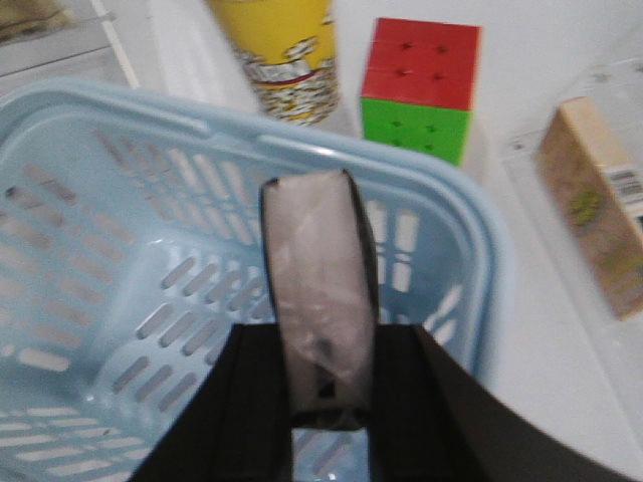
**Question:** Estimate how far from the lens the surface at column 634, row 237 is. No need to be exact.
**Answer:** 34 cm

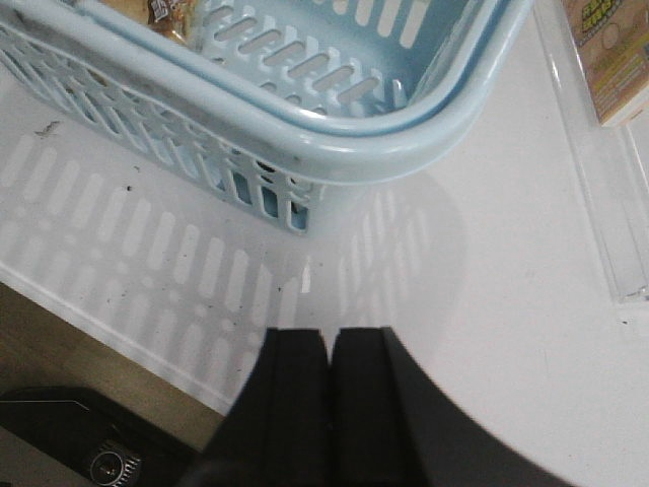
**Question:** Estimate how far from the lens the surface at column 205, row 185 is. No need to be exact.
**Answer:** 34 cm

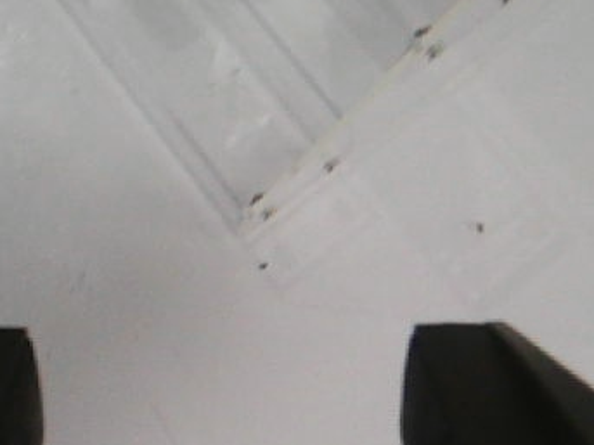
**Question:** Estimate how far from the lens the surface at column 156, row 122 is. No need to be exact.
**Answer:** 34 cm

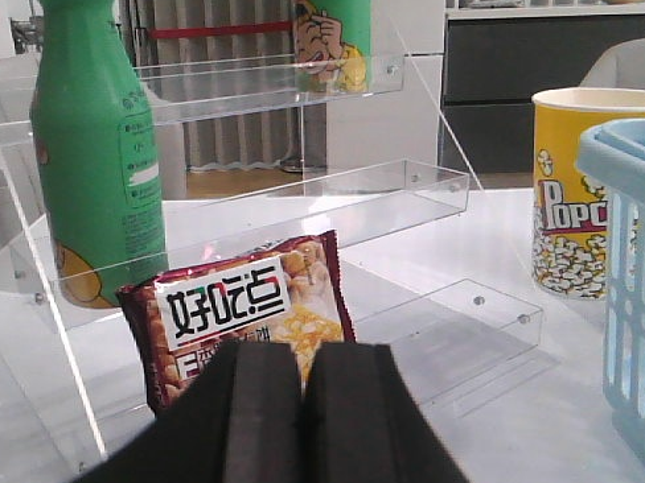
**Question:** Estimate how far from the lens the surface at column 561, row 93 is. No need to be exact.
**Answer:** 61 cm

